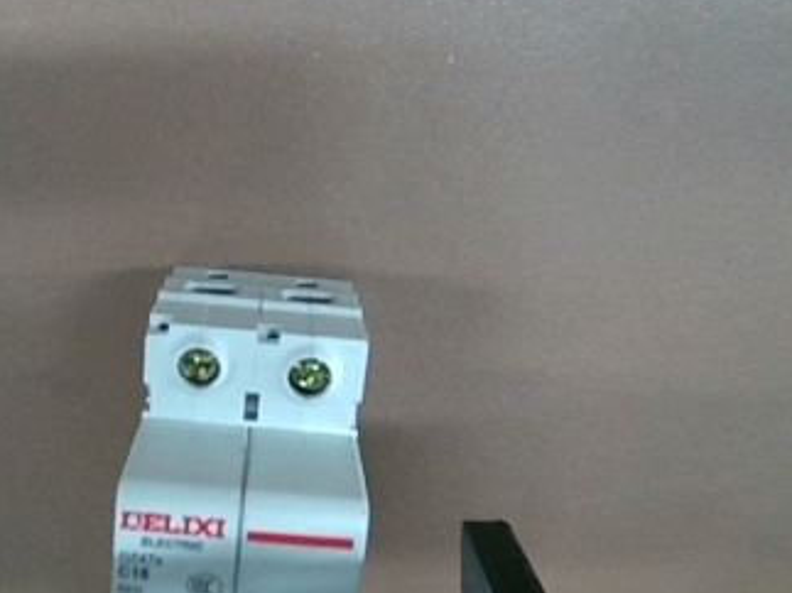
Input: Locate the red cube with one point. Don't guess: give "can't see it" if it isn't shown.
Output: can't see it
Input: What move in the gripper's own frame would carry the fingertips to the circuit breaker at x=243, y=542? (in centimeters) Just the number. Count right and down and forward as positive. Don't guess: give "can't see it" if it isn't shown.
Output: (+0.6, -1.4, -2.5)
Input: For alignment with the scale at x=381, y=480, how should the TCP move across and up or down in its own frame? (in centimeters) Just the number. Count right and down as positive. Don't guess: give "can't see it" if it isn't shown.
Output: can't see it
